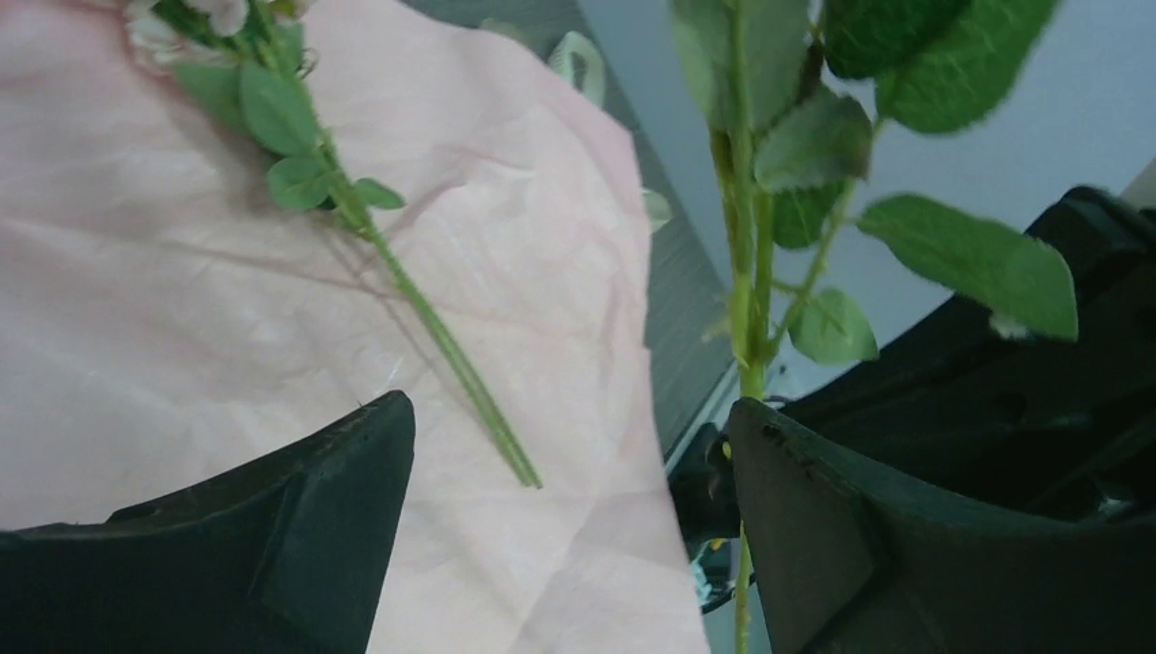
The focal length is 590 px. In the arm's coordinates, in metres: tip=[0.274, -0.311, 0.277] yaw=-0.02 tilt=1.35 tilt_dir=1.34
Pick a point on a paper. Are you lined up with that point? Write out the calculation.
Paper: pixel (206, 320)
Spot straight below the gripper: (255, 495)
Offset right in the image ≈ -0.045 m
Offset up in the image ≈ 0.090 m
Image right, in the arm's axes = (cos(yaw), sin(yaw)) = (cos(-0.02), sin(-0.02)) = (1.000, -0.020)
Image up, in the arm's axes = (-sin(yaw), cos(yaw)) = (0.020, 1.000)
Move = offset right × image right + offset up × image up = -0.045 × (1.000, -0.020) + 0.090 × (0.020, 1.000) = (-0.043, 0.091) m
New position = tip + move = (0.274, -0.311) + (-0.043, 0.091) = (0.231, -0.220) m
Distance to move = √((-0.043)² + 0.091²) = 0.101 m
Lined up (within 0.02 m)? 0.101 ≥ 0.02, so no
